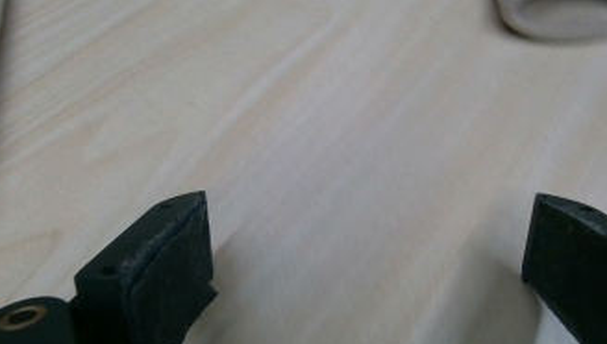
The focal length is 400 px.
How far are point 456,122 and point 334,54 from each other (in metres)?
0.048

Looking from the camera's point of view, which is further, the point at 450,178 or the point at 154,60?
the point at 154,60

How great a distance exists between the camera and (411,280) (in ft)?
0.332

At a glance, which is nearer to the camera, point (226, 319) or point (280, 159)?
point (226, 319)

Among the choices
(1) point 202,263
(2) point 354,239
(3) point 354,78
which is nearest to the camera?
(1) point 202,263

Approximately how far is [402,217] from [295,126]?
44 millimetres

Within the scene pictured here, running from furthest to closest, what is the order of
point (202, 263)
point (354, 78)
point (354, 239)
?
point (354, 78), point (354, 239), point (202, 263)

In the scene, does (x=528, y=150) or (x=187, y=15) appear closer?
(x=528, y=150)

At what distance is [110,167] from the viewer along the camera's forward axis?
124mm

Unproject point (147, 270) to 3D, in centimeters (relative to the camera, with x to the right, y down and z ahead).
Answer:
(-2.5, 1.6, 6.5)

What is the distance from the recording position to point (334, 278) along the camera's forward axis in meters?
0.103

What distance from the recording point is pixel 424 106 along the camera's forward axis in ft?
0.423

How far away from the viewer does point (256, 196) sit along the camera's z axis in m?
0.116

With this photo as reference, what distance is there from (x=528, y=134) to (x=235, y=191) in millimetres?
91

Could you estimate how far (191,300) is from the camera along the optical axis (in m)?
0.080

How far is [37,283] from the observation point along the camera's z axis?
108 millimetres

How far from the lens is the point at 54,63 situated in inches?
5.77

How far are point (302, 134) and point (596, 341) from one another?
0.090 metres

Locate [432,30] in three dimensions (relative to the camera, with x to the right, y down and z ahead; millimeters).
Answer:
(47, -52, 146)

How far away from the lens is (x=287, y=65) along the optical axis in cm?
14.1

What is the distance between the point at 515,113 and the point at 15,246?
0.152 metres

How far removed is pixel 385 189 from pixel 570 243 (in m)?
0.051

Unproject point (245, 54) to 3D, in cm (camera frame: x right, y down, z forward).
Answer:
(-2.0, -4.1, 14.4)
